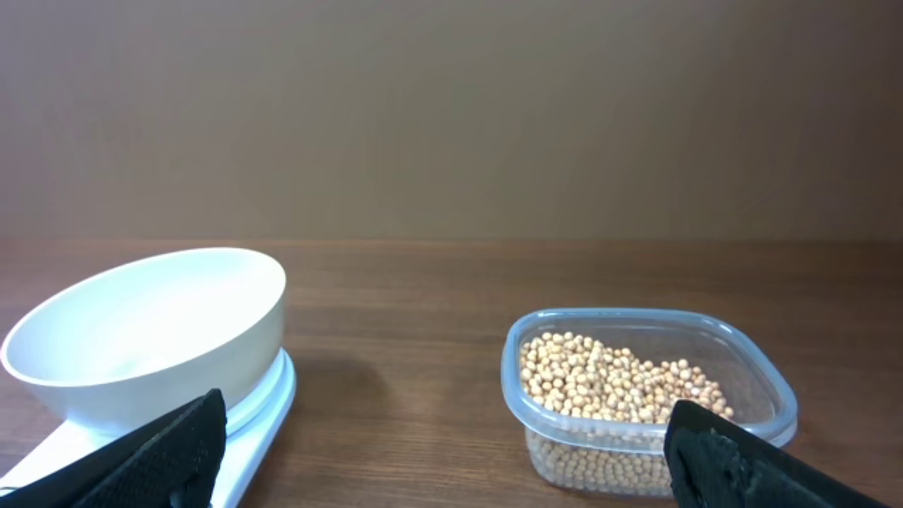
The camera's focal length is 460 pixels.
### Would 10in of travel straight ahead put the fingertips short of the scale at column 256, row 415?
no

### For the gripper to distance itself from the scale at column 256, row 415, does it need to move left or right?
right

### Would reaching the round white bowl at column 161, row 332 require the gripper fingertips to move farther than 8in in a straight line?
yes

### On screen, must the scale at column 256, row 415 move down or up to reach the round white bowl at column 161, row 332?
up

